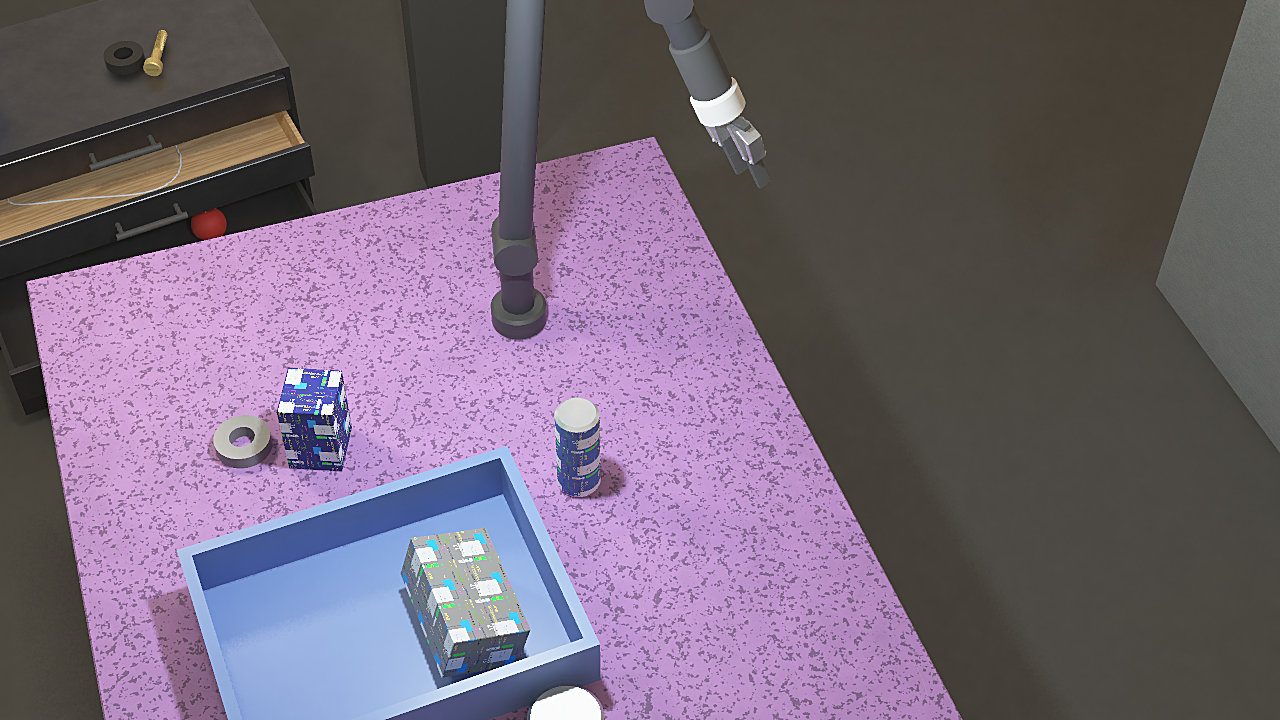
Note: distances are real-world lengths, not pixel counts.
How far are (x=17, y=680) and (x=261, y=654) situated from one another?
87.2cm

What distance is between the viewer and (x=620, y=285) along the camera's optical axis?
2449 mm

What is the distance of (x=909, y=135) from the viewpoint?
3.574 meters

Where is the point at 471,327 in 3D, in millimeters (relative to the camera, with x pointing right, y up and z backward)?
(-223, 43, -2396)

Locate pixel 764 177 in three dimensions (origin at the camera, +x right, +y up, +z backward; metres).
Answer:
(0.153, 0.224, -2.227)

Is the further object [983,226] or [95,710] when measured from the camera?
[983,226]

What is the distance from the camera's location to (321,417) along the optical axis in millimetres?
2158

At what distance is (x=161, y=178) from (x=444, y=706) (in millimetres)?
1472

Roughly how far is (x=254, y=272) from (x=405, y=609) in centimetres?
59.8

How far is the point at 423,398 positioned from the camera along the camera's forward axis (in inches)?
91.15

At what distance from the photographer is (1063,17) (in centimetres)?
382.1

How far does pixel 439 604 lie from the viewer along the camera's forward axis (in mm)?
2003

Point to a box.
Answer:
(464, 602)

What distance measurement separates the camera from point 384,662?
2055 millimetres

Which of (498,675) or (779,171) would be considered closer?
(498,675)

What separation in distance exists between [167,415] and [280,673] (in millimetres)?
424

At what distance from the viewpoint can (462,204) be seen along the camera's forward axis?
2549 mm

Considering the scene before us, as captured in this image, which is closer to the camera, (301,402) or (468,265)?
(301,402)
